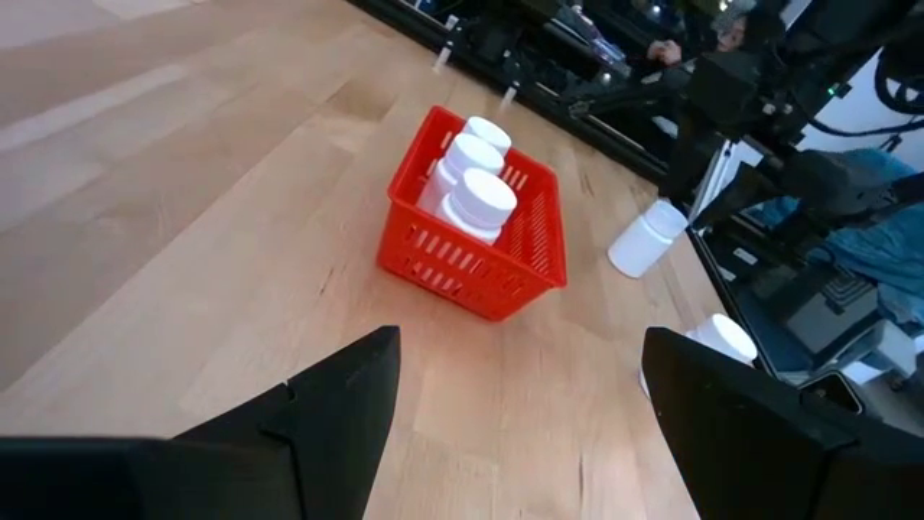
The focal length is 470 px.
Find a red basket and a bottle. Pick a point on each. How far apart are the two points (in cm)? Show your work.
Red basket: at (493, 279), depth ≈ 28.5 cm
Bottle: at (477, 208), depth ≈ 27.4 cm
Gap in the image plane ≈ 4.3 cm
Depth gap = 28.5 - 27.4 = 1.1 cm
Total distance = √(gap in the image plane² + depth gap²) = √(4.3² + 1.1²) = 4.4 cm
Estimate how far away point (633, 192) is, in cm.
67.1
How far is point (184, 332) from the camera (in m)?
0.203
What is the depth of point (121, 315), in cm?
19.5
